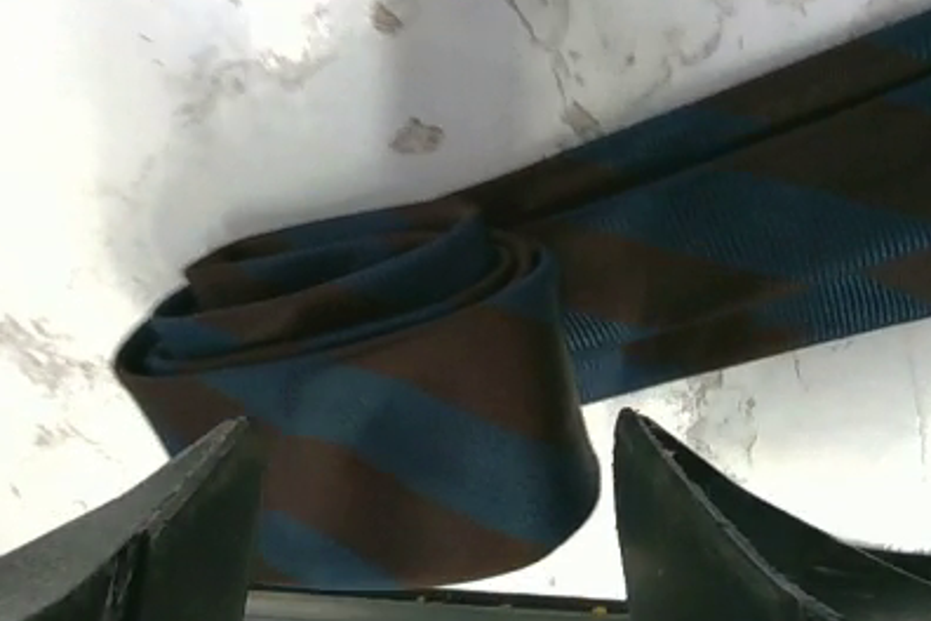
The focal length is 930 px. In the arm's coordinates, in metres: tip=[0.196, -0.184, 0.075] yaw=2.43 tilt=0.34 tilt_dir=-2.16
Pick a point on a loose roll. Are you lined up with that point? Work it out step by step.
Loose roll: at (386, 405)
Going straight down, the gripper lands at: (440, 386)
Gap right in the picture ~ -0.010 m
Gap up in the picture ~ -0.004 m
Picture right, in the arm's axes = (cos(yaw), sin(yaw)) = (cos(2.43), sin(2.43)) = (-0.757, 0.653)
Picture up, in the arm's axes = (-sin(yaw), cos(yaw)) = (-0.653, -0.757)
Move = gap right * picture right + gap up * picture up = -0.010 * (-0.757, 0.653) + (-0.004) * (-0.653, -0.757) = (0.010, -0.004) m
Goal = tip + move = (0.196, -0.184) + (0.010, -0.004) = (0.206, -0.188) m
Length of the move = sqrt(0.010**2 + (-0.004)**2) = 0.011 m
Lined up (within 0.02 m)? 0.011 < 0.02, so yes
